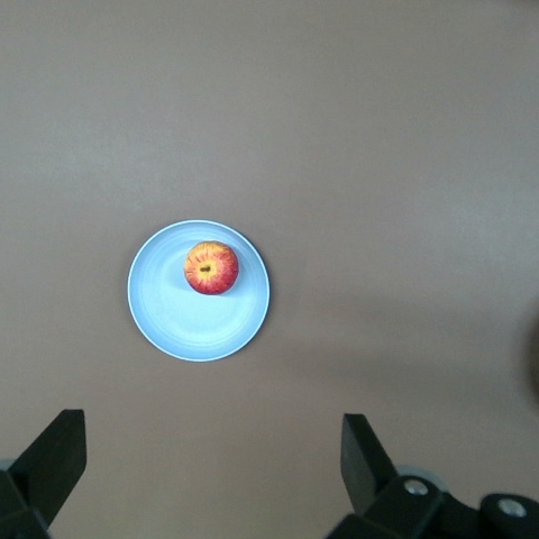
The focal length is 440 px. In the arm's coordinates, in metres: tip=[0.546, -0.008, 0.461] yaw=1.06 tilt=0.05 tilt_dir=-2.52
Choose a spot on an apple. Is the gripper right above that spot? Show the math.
Apple: pixel (211, 261)
Spot straight below the gripper: (249, 296)
Error right in the image: about -0.047 m
Error up in the image: about 0.053 m
Image right, in the arm's axes = (cos(yaw), sin(yaw)) = (cos(1.06), sin(1.06)) = (0.489, 0.872)
Image up, in the arm's axes = (-sin(yaw), cos(yaw)) = (-0.872, 0.489)
Move = error right * image right + error up * image up = -0.047 * (0.489, 0.872) + 0.053 * (-0.872, 0.489) = (-0.069, -0.015) m
Goal = tip + move = (0.546, -0.008) + (-0.069, -0.015) = (0.477, -0.023) m
Distance to move = sqrt((-0.069)^2 + (-0.015)^2) = 0.071 m
Lined up (within 0.02 m)? 0.071 >= 0.02, so no
